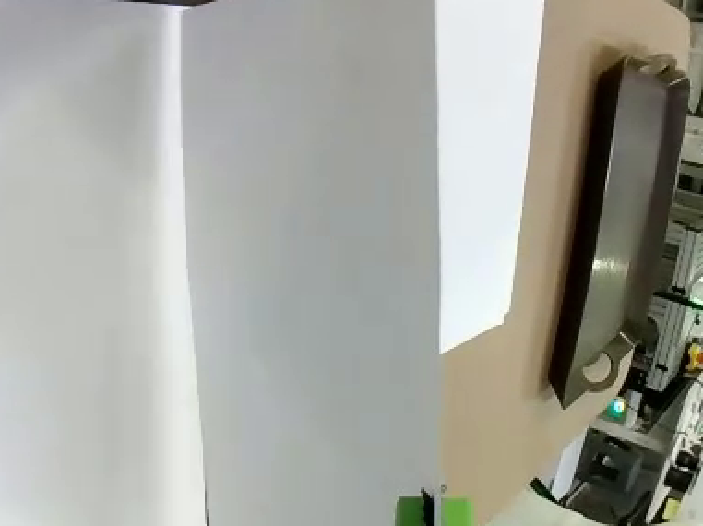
Compare the depth of the surface at (456, 370) and the surface at (185, 196). Which is farther?
the surface at (456, 370)
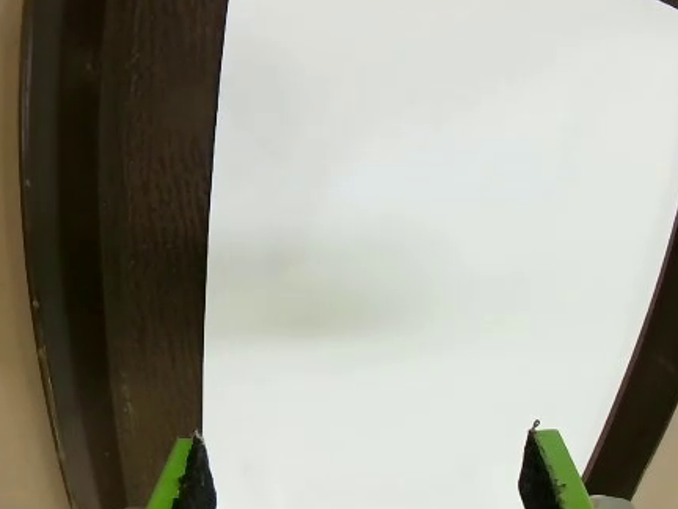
Compare the depth of the surface at (69, 374) and the surface at (606, 129). Which is farther?
the surface at (606, 129)
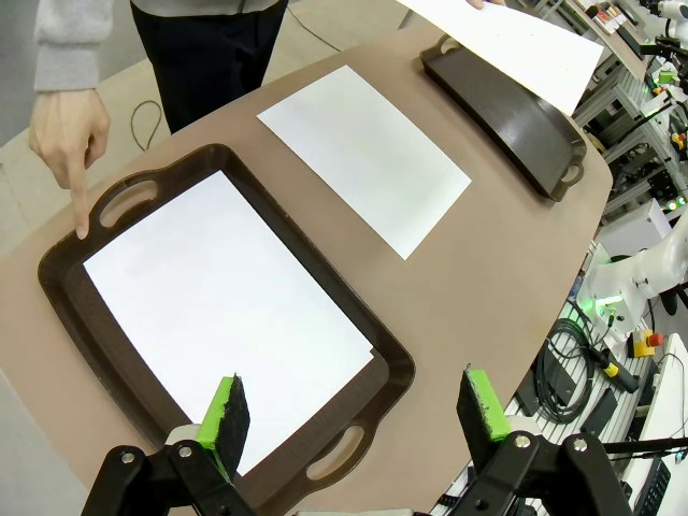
Compare the depth of the surface at (416, 128) and the surface at (490, 454). Which is farther?
the surface at (416, 128)
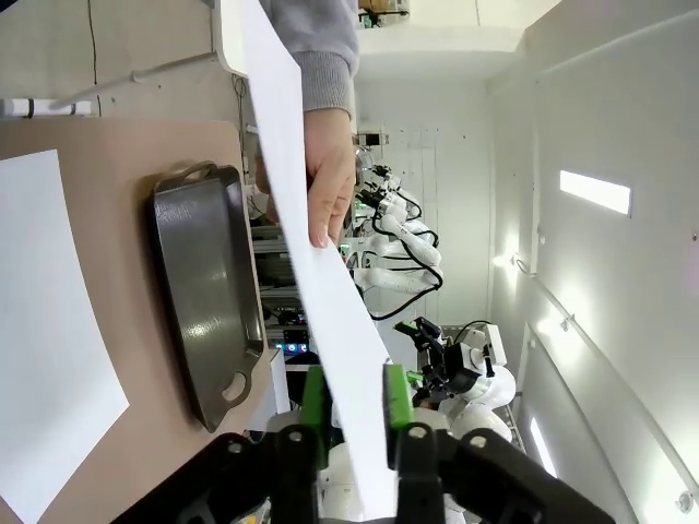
Compare the depth of the surface at (415, 252) and the surface at (86, 214). Which is farther?
the surface at (415, 252)
